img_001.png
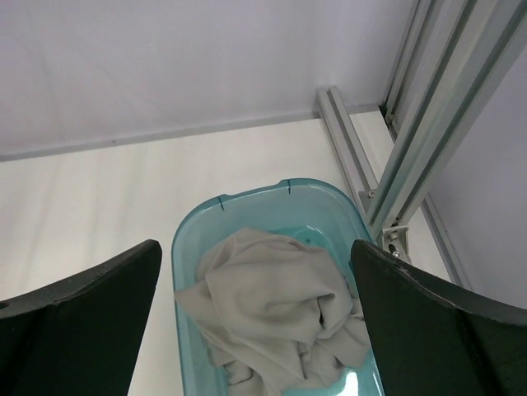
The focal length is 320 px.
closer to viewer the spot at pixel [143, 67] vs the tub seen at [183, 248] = The tub seen at [183, 248].
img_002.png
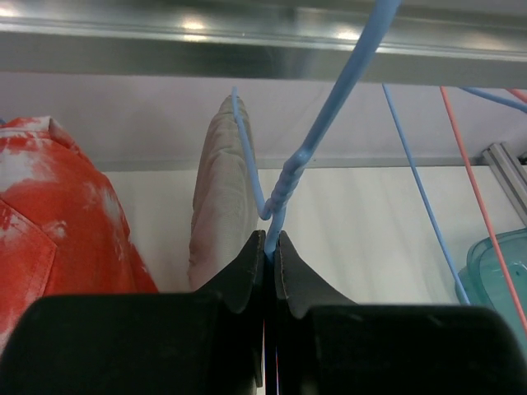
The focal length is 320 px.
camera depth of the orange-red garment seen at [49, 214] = 240mm.
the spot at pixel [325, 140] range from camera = 627mm.
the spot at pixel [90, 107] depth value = 469mm.
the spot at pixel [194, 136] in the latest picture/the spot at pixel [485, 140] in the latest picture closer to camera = The spot at pixel [194, 136] in the latest picture.
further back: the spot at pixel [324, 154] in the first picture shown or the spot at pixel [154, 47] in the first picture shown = The spot at pixel [324, 154] in the first picture shown.
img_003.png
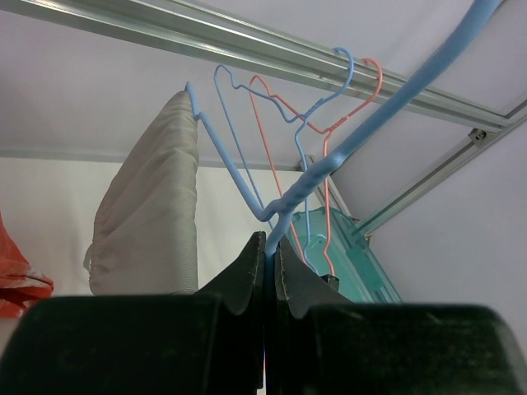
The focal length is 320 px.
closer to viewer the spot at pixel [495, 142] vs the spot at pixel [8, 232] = The spot at pixel [8, 232].
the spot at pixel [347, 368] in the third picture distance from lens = 29mm.
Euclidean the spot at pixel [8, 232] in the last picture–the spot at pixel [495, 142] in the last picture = 928mm.
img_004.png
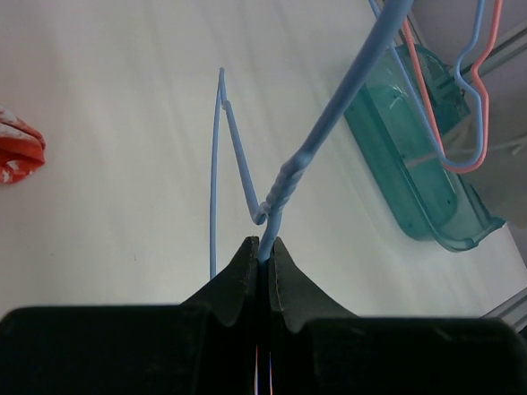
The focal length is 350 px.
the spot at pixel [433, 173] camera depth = 693mm.
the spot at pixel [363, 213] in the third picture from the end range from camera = 618mm.
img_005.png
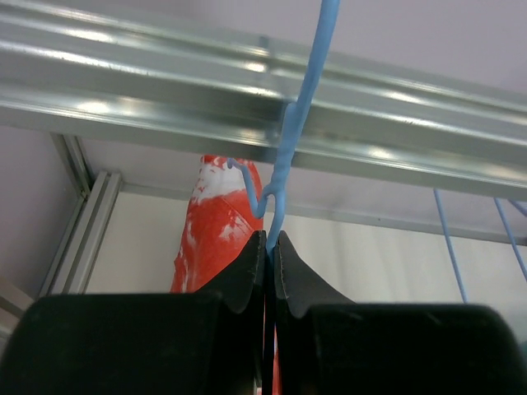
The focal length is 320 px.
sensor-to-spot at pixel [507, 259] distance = 740mm.
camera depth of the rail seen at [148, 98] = 94mm.
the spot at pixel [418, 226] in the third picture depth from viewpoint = 867mm.
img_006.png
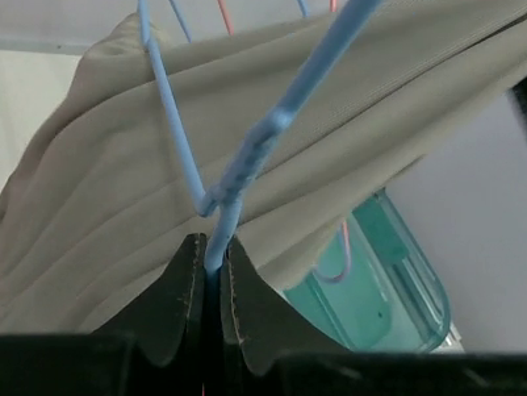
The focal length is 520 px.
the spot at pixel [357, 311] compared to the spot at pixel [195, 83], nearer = The spot at pixel [195, 83].
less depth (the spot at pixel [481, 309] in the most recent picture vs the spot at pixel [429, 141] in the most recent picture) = The spot at pixel [429, 141] in the most recent picture.
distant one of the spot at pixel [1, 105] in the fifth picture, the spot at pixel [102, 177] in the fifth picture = The spot at pixel [102, 177] in the fifth picture.
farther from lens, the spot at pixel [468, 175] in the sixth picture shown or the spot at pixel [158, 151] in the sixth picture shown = The spot at pixel [468, 175] in the sixth picture shown.
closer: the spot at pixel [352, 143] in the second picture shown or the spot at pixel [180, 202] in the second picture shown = The spot at pixel [180, 202] in the second picture shown.
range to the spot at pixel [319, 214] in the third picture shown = 848mm.
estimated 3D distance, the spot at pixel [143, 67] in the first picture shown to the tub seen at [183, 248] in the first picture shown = 316mm.
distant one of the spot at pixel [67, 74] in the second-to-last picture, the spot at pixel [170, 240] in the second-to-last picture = The spot at pixel [170, 240] in the second-to-last picture.
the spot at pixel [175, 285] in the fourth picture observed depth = 420mm.
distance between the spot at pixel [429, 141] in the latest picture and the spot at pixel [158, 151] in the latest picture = 102mm.
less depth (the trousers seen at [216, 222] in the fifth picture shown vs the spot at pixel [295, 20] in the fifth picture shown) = The trousers seen at [216, 222] in the fifth picture shown.
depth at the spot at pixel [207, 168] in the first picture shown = 587mm.
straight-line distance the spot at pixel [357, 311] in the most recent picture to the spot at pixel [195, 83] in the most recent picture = 657mm.
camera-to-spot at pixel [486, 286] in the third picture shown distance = 729mm.
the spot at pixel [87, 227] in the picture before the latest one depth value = 542mm.
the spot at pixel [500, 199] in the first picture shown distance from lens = 401mm.
